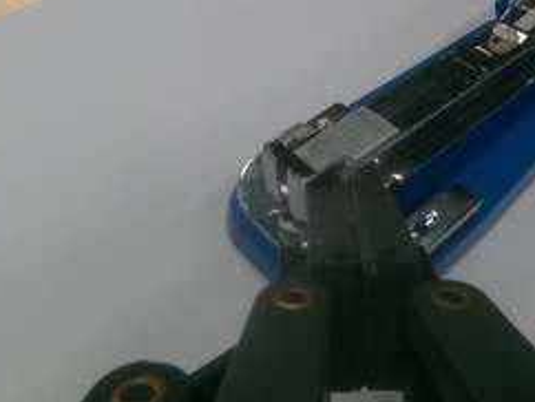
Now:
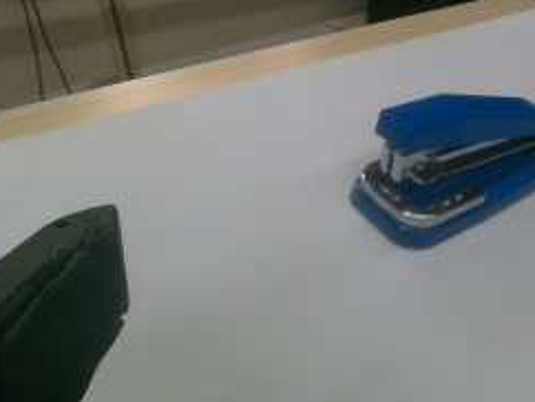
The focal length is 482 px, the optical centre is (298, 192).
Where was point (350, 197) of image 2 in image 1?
[228, 228]
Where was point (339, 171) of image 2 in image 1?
[209, 163]
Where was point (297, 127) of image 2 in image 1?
[136, 77]
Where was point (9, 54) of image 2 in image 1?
out of view
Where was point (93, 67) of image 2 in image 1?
out of view
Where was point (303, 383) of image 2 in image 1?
out of view
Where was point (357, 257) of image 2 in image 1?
hidden
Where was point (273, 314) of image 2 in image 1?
out of view
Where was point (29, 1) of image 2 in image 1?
out of view
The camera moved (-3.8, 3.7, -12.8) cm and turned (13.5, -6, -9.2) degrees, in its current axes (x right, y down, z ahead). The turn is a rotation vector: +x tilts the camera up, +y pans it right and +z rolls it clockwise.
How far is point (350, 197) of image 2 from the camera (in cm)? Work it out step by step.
In image 1: (228, 228)
Lens distortion: small
With the camera's turn undone = (228, 228) rotated by (-13.5, 6, 9.2) degrees = (263, 337)
Disparity in y = 337 − 197 = 140 px
Pixels from centre = 337 − 192 = 145 px
Depth = (focal length × move down − pixels from centre × move ahead) ÷ disparity = (482 × 3.7 − 145 × (-12.8)) ÷ 140 = (1783.4 − (-1856)) ÷ 140 = 3639.4 ÷ 140 = 26.0 cm
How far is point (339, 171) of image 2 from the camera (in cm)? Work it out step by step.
In image 1: (209, 163)
Lens distortion: small
With the camera's turn undone = (209, 163) rotated by (-13.5, 6, 9.2) degrees = (256, 267)
Disparity in y = 267 − 171 = 96 px
Pixels from centre = 267 − 192 = 75 px
Depth = (focal length × move down − pixels from centre × move ahead) ÷ disparity = (482 × 3.7 − 75 × (-12.8)) ÷ 96 = (1783.4 − (-960)) ÷ 96 = 2743.4 ÷ 96 = 28.6 cm
